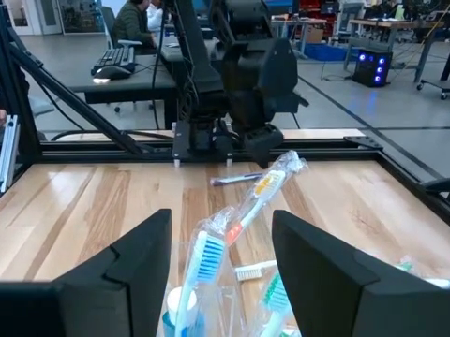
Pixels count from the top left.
**How far is the toothbrush at (208,248) displaced vertically from the end effector's aim, in the end effector frame (m)? No need to be exact. Number only. Use signs: + is down.**
+0.04

**The toothbrush at (208,248): how far in front of the fingers, along the direction the hand points (m)? No need to be exact. Number only.**
0.04

